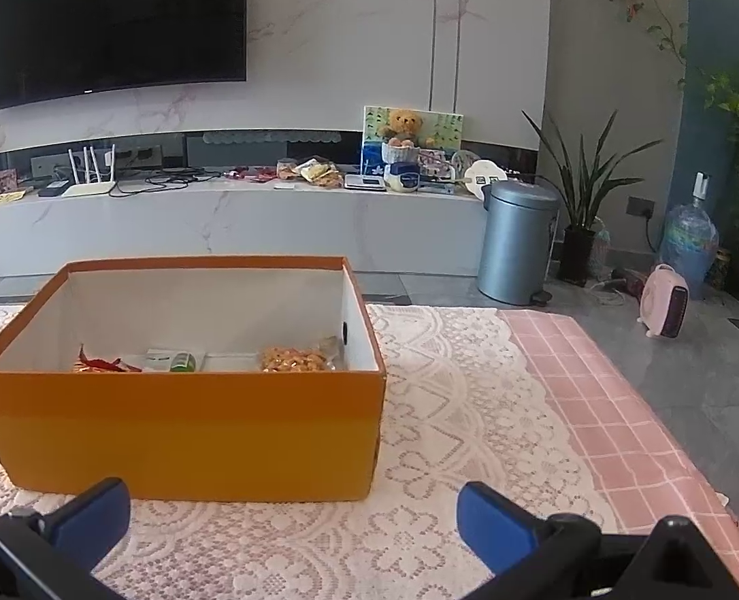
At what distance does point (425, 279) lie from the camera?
186.2 centimetres

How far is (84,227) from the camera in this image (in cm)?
164.7

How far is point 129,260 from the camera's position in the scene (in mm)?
469

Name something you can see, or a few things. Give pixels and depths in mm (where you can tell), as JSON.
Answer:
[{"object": "red snack packet", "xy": [103, 364]}, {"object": "open orange box", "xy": [181, 429], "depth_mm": 312}]

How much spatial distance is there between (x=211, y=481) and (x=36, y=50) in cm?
193.7

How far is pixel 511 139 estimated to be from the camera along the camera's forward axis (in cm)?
199.0

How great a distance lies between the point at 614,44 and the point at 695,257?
993mm

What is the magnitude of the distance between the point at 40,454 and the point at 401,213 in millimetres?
1582

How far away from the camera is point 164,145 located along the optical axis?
1.84 meters

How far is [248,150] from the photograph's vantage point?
192.8 cm

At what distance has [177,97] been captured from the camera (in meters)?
1.74

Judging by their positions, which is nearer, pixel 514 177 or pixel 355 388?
pixel 355 388

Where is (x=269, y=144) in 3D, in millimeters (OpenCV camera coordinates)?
(-380, -622, 1933)

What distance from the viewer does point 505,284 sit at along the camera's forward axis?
1737 mm

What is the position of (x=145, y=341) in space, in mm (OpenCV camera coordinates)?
(-235, 40, 503)

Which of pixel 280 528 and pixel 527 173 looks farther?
pixel 527 173

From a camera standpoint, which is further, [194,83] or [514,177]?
[514,177]

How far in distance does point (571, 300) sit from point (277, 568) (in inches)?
69.26
